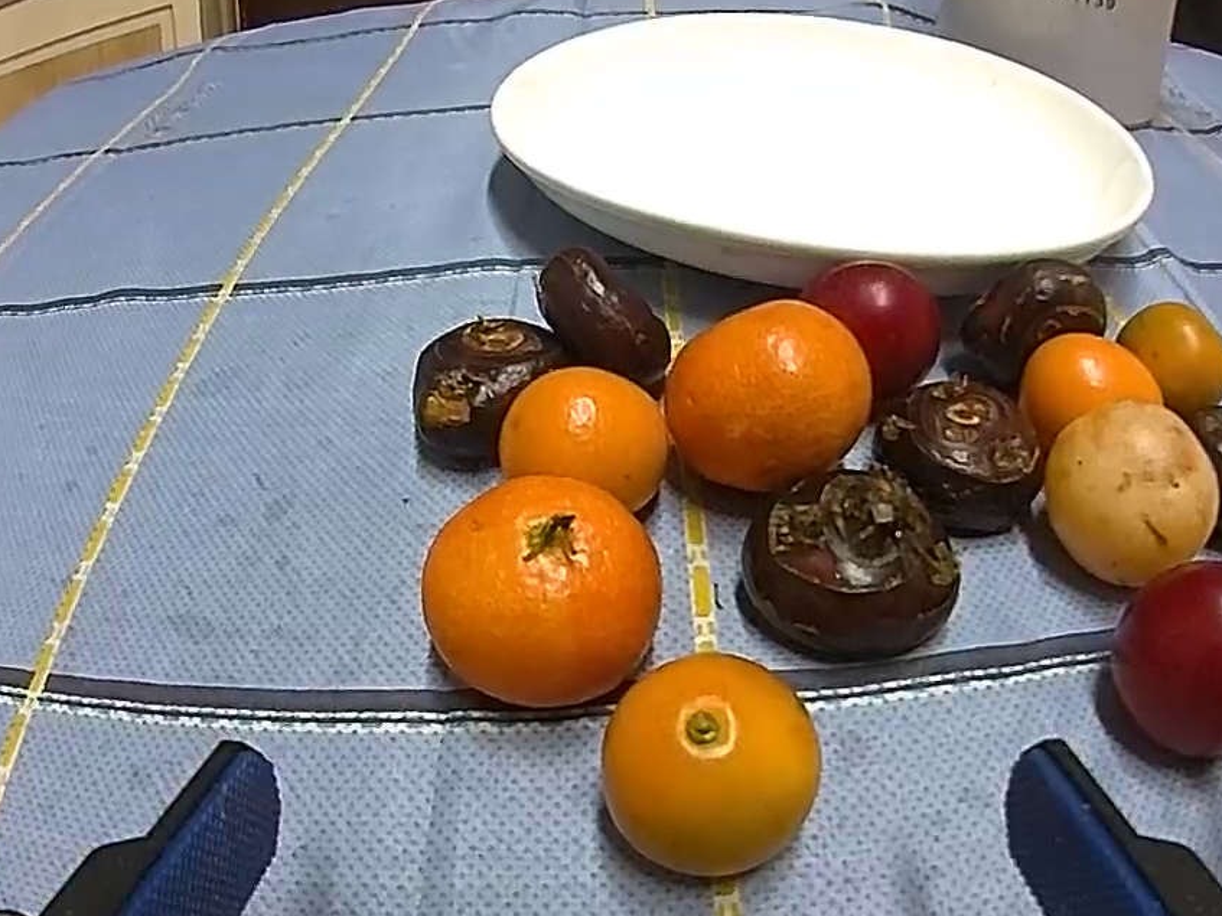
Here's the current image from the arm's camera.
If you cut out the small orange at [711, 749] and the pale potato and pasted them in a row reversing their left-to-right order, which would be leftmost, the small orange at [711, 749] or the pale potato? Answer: the pale potato
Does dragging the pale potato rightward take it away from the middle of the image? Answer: yes
